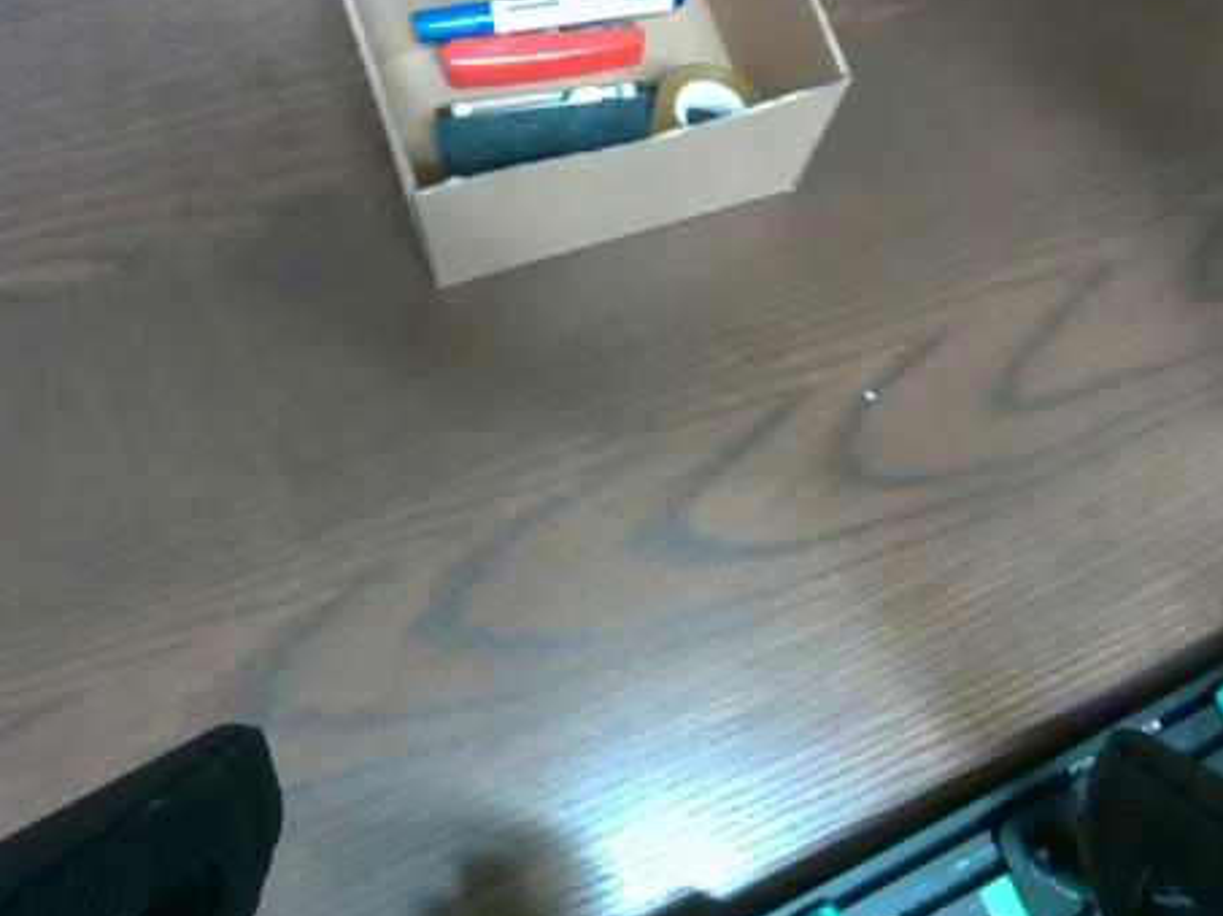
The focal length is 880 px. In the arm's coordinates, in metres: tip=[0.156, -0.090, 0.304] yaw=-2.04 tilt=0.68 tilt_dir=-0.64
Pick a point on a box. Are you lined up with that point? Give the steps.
Box: pixel (525, 212)
Spot straight below the gripper: (574, 685)
Error right in the picture ≈ -0.029 m
Error up in the picture ≈ 0.199 m
Picture right, in the arm's axes = (cos(yaw), sin(yaw)) = (cos(-2.04), sin(-2.04)) = (-0.452, -0.892)
Picture up, in the arm's axes = (-sin(yaw), cos(yaw)) = (0.892, -0.452)
Move = error right * picture right + error up * picture up = -0.029 * (-0.452, -0.892) + 0.199 * (0.892, -0.452) = (0.191, -0.064) m
New position = tip + move = (0.156, -0.090) + (0.191, -0.064) = (0.347, -0.154) m
Distance to move = sqrt(0.191^2 + (-0.064)^2) = 0.201 m
Lined up (within 0.02 m)? 0.201 >= 0.02, so no
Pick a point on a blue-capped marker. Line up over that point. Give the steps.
Blue-capped marker: pixel (454, 22)
Spot straight below the gripper: (574, 685)
Error right in the picture ≈ -0.070 m
Error up in the picture ≈ 0.311 m
Picture right, in the arm's axes = (cos(yaw), sin(yaw)) = (cos(-2.04), sin(-2.04)) = (-0.452, -0.892)
Picture up, in the arm's axes = (-sin(yaw), cos(yaw)) = (0.892, -0.452)
Move = error right * picture right + error up * picture up = -0.070 * (-0.452, -0.892) + 0.311 * (0.892, -0.452) = (0.309, -0.078) m
New position = tip + move = (0.156, -0.090) + (0.309, -0.078) = (0.465, -0.168) m
Distance to move = sqrt(0.309^2 + (-0.078)^2) = 0.319 m
Already lined up (within 0.02 m)? 0.319 >= 0.02, so no
